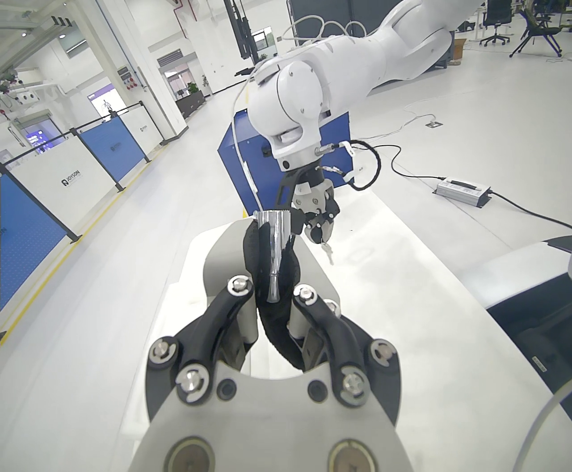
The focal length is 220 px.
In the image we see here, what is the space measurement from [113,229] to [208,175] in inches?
54.57

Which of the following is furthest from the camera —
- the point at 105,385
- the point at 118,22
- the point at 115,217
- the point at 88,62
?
the point at 88,62

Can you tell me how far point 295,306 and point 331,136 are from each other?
2.236ft

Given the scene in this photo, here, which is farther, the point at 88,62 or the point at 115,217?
the point at 88,62

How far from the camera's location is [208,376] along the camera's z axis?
0.062m

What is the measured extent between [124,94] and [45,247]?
13.587 ft

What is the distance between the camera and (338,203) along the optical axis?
2.056 ft

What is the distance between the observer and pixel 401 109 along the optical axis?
2.627 metres

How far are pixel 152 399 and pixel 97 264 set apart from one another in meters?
2.724

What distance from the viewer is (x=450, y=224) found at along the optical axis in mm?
1174

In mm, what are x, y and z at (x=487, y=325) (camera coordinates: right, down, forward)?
(315, 125, 293)

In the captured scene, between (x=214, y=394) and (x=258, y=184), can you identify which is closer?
(x=214, y=394)

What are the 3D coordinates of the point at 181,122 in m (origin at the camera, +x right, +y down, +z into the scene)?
(-2.556, -3.262, 5.823)

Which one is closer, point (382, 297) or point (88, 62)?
point (382, 297)

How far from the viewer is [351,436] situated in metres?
0.052

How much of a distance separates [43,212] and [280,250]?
12.170ft

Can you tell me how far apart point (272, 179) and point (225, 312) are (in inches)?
26.91

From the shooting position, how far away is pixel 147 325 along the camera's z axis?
1323 mm

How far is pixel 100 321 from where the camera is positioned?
1.484m

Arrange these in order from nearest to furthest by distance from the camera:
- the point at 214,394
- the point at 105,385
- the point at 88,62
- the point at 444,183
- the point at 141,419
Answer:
the point at 214,394
the point at 141,419
the point at 105,385
the point at 444,183
the point at 88,62

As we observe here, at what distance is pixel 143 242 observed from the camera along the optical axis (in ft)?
7.001

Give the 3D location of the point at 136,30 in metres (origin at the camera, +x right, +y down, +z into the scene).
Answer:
(-3.024, -4.630, 4.286)

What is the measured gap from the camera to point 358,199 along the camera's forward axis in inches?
24.10
